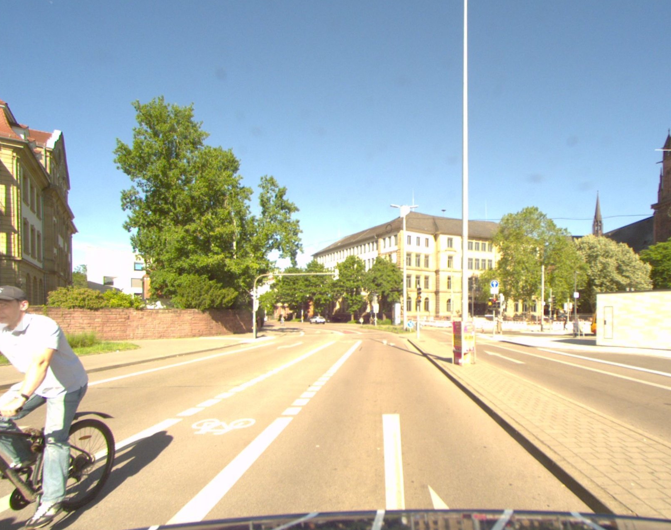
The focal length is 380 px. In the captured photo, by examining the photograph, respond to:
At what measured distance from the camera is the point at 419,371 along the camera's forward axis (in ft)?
35.6

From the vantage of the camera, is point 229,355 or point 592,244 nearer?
point 229,355

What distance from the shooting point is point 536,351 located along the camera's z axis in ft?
55.3

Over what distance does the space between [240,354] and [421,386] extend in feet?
39.4

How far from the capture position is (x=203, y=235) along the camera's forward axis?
33993mm

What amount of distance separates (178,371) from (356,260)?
224 ft

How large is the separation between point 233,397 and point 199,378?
12.2 ft

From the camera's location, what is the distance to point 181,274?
129 feet

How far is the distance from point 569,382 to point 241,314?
33.0 m

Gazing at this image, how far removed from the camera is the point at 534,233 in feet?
208

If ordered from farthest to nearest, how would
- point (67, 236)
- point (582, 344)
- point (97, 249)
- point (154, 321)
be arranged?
point (97, 249) > point (67, 236) > point (154, 321) > point (582, 344)

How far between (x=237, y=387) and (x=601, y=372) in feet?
34.7

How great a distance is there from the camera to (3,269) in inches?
1310

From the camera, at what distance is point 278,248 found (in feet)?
120

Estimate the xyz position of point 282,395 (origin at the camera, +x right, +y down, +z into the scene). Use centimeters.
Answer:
(-115, 289, 822)

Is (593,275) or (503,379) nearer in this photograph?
(503,379)

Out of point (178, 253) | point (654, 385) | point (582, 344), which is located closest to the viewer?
point (654, 385)

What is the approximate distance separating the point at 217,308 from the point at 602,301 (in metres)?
29.2

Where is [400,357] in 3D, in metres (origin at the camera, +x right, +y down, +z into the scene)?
(2.75, 3.80, 15.06)

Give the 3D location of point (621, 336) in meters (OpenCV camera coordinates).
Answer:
(14.47, 3.47, 17.12)

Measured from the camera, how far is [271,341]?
29260 millimetres

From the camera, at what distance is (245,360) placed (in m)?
16.1

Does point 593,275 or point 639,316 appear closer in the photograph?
point 639,316
